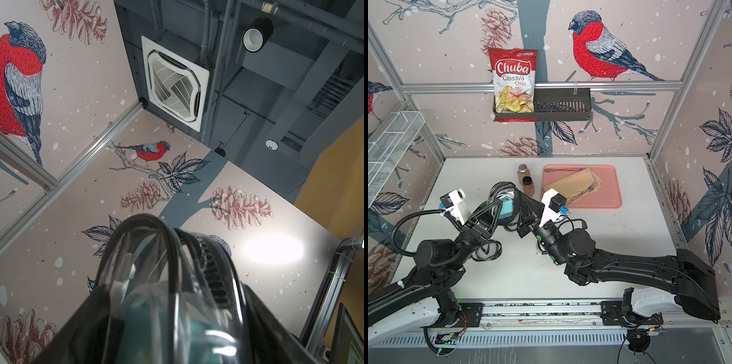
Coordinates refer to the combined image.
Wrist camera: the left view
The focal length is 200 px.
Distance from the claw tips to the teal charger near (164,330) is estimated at 2.3 centimetres.
